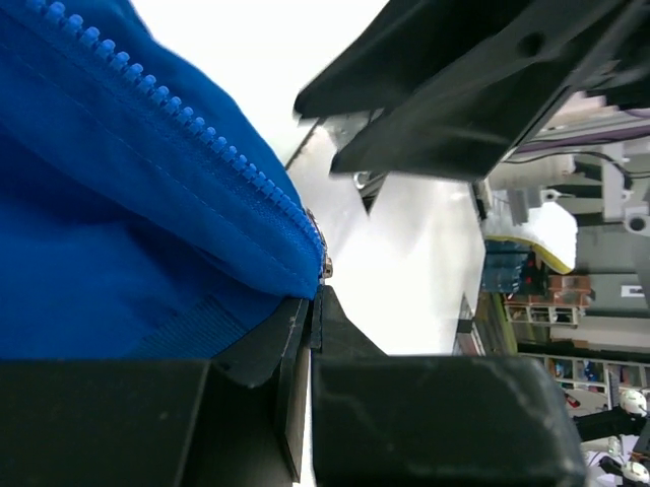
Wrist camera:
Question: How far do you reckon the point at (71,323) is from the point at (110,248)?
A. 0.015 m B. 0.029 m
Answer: B

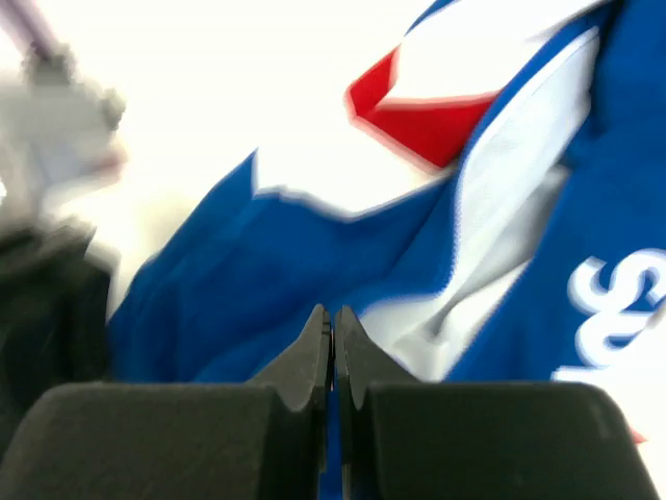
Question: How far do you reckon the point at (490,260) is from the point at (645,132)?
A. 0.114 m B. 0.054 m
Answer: A

